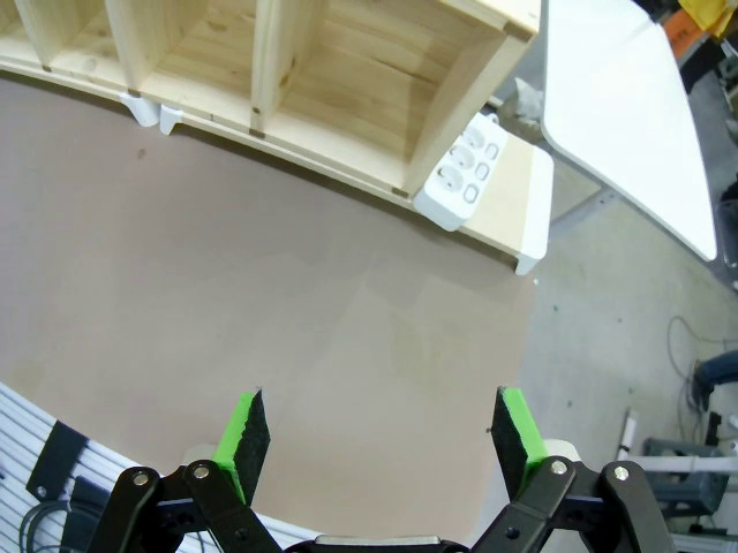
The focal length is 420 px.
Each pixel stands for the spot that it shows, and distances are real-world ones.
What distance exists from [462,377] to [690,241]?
714 millimetres

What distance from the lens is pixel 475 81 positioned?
31.1 centimetres

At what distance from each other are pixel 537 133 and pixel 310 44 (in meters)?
1.407

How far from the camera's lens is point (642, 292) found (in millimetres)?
1871

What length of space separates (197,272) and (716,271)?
3.194 m

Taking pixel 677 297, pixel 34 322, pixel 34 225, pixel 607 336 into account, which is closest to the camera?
pixel 34 322

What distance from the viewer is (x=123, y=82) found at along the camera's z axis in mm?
438

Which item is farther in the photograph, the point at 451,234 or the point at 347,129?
the point at 451,234

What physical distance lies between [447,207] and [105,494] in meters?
0.629

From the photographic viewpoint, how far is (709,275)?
2.175 metres

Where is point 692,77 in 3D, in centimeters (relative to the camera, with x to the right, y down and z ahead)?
(218.0, -140.1, 194.3)

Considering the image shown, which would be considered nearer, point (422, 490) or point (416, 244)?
point (422, 490)

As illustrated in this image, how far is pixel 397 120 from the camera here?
1.714 feet

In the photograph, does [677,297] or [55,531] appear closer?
[55,531]

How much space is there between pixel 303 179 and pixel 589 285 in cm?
165.5

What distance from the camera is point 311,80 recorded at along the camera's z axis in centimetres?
50.6

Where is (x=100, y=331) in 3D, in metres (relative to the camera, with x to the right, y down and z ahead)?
(-0.318, 0.055, 0.420)

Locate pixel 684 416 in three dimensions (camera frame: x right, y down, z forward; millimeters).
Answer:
(1736, 727, 1752)

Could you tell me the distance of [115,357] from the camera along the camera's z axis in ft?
1.369

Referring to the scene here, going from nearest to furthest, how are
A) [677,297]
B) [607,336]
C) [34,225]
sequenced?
[34,225], [607,336], [677,297]

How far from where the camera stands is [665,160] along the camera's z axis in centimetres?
83.3

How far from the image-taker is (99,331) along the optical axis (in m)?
0.419

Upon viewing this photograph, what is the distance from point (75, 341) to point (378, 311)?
379mm
